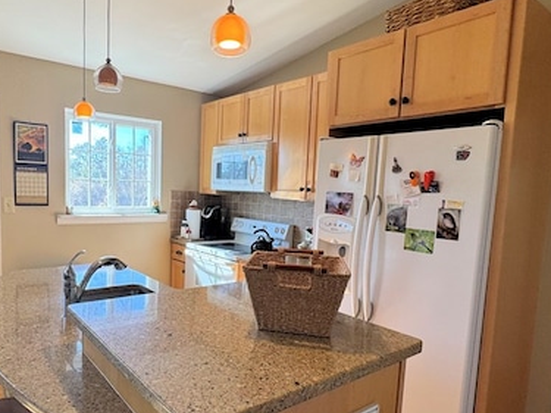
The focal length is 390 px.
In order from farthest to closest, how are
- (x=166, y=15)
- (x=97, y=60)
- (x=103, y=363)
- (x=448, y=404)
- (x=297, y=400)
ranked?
(x=97, y=60) > (x=166, y=15) > (x=448, y=404) > (x=103, y=363) > (x=297, y=400)

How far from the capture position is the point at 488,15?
1.87m

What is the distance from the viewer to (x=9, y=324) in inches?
51.2

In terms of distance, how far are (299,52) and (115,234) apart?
222cm

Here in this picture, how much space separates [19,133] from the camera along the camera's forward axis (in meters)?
2.78

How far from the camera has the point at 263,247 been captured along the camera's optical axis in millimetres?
3219

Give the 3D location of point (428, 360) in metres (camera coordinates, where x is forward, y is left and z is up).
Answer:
(1.91, -0.67, -0.71)

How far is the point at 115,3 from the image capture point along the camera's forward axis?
92.3 inches

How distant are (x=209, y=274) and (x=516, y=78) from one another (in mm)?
2361

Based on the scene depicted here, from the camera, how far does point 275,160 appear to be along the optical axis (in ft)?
10.5

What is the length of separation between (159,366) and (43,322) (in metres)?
0.84

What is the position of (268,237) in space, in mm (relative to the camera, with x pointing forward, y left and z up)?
(3413, 97, -275)

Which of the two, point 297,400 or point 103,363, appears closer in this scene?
point 297,400

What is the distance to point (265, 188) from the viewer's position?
3.19m

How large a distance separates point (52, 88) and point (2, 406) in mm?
2585

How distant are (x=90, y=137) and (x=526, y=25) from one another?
301 cm

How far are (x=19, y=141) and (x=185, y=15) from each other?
5.18 ft

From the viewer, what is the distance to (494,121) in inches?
71.2

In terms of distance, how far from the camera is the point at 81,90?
10.2 ft

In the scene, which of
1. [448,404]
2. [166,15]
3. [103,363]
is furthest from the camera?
[166,15]

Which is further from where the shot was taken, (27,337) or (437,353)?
(437,353)

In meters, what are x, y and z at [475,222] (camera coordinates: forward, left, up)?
(1.80, -0.81, -0.08)

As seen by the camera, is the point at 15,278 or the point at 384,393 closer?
the point at 384,393
